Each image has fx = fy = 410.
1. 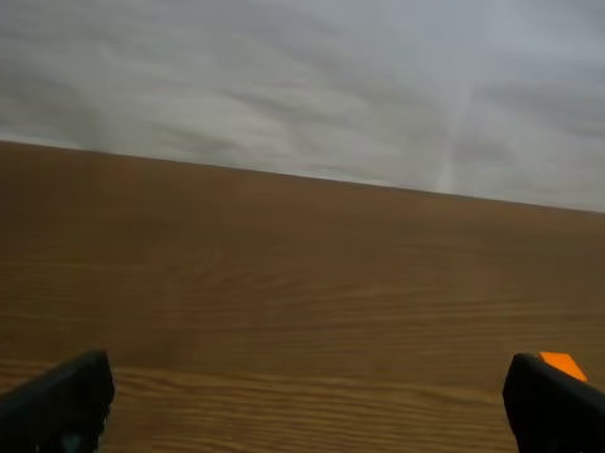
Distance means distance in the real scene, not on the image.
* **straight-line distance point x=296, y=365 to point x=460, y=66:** 47.4 centimeters
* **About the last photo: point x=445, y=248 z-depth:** 50.7 centimeters
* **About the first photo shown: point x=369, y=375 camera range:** 32.0 centimeters
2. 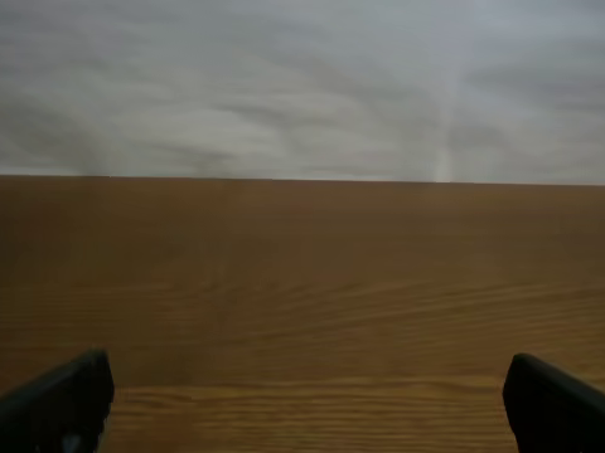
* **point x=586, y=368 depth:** 33.1 centimeters
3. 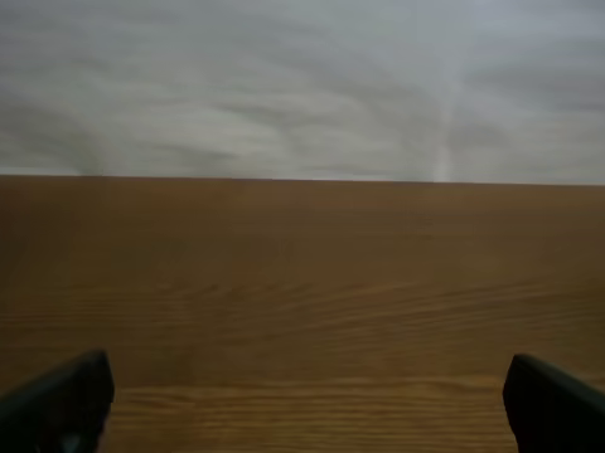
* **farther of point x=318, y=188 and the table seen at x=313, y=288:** point x=318, y=188
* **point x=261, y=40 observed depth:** 54.8 centimeters
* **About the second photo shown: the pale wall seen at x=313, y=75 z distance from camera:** 57.4 centimeters
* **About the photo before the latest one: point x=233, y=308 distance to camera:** 37.7 centimeters
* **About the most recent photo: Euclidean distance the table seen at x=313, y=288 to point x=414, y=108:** 34.5 centimeters
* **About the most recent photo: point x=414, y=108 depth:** 60.4 centimeters
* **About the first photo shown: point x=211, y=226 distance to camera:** 47.5 centimeters
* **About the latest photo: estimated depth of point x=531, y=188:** 65.5 centimeters
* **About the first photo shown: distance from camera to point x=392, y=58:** 56.3 centimeters
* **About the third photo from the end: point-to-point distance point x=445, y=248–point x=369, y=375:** 24.3 centimeters
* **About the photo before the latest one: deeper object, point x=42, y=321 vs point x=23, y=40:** point x=23, y=40
